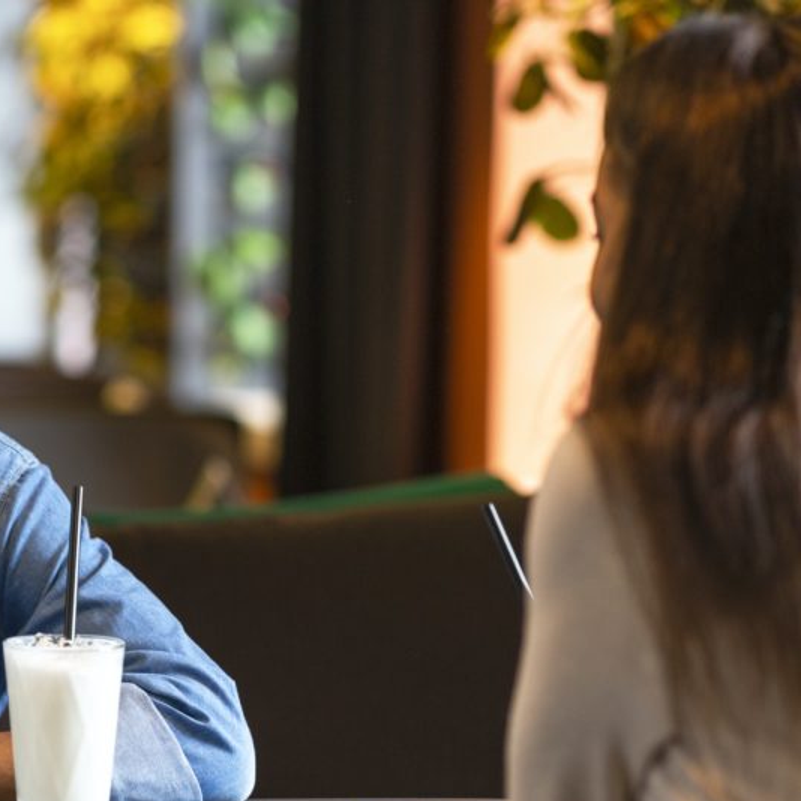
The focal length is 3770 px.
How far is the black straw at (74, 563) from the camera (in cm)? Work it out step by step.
Edge pixels: (79, 485), (69, 642)
Physical span ≈ 11.7 cm
Span in the image = √((79 - 69)² + (642 - 485)²) = 157 px
Depth = focal length · physical span / span in the image = 3770 · 11.7 / 157 = 280.9 cm
